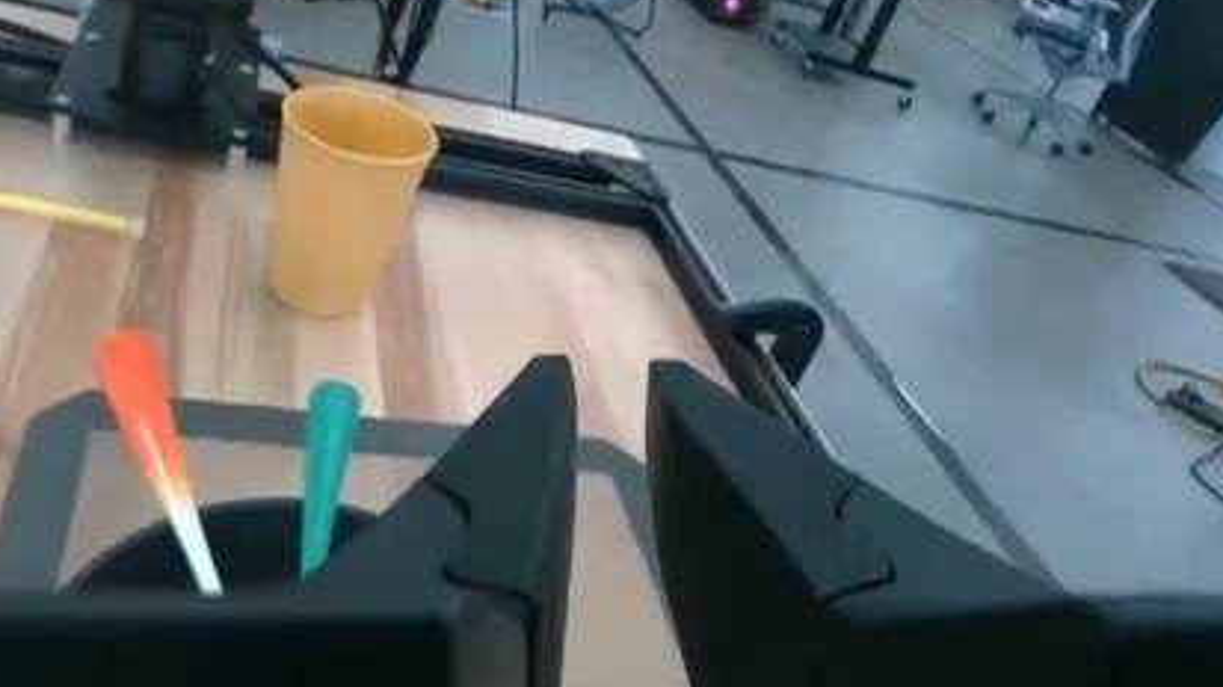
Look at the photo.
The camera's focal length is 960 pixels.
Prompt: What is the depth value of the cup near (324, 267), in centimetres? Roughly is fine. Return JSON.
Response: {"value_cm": 50}

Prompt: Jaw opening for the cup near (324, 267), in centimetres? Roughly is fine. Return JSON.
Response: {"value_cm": 7}

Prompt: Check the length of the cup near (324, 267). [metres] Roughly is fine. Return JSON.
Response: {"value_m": 0.12}

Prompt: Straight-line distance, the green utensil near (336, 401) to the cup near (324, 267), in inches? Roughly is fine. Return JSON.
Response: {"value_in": 8}

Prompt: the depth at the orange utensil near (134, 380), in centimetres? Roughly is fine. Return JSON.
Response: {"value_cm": 29}

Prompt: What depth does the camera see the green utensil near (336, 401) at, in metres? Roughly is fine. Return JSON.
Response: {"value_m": 0.32}

